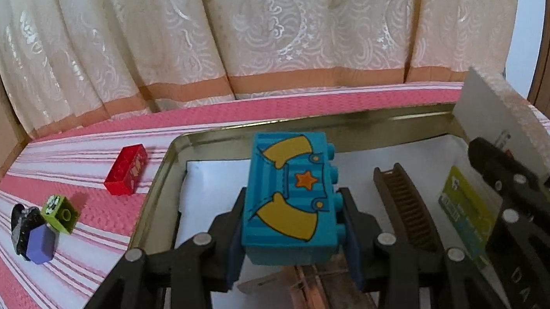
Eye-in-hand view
### Between the red brick located at (125, 170) and the turquoise toy brick located at (289, 199), how far is it (cm)?
It's about 20.9 centimetres.

### To grasp the turquoise toy brick located at (289, 199), what opening width is needed (cm)?
Something like 4.2 centimetres.

### Looking at this photo, is the gold metal tray or the brown comb farther from where the picture was taken?
The gold metal tray.

### The turquoise toy brick located at (289, 199) — depth (cm)?
9.8 centimetres, roughly.

### the depth at the copper-coloured box (cm)?
Its depth is about 9.2 centimetres.

